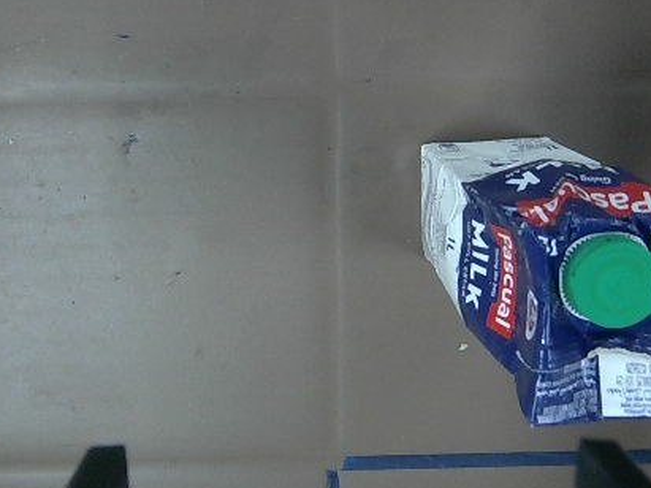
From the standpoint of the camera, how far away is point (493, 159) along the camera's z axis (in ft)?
1.22

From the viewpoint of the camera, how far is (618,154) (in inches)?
17.22

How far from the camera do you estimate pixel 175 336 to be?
0.46 meters

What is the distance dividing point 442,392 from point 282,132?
0.630ft

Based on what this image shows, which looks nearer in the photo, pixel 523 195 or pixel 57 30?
pixel 523 195

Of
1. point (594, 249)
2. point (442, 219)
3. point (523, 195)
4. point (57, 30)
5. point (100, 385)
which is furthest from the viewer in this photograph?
point (100, 385)

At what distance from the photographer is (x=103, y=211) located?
0.43 m

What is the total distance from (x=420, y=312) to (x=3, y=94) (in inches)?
11.00

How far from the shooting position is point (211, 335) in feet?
1.50

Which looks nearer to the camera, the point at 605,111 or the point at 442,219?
the point at 442,219

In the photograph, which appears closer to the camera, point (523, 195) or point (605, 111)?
point (523, 195)

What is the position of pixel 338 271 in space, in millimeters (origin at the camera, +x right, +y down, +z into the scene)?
(8, 17, 449)

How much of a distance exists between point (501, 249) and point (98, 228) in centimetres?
25.2

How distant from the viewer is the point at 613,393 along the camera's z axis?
26.8 centimetres

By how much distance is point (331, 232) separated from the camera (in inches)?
17.43

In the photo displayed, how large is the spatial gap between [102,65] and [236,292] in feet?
0.51

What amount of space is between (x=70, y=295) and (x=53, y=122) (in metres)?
0.11

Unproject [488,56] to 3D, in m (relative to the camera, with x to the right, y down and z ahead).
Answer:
(0.093, -0.107, 0.419)

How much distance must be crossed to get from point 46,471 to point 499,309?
0.33 m

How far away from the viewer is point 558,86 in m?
0.42

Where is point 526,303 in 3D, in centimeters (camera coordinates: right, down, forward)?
(7.2, 2.1, 26.9)

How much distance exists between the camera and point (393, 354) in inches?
18.31

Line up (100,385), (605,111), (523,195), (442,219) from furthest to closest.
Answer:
(100,385) → (605,111) → (442,219) → (523,195)
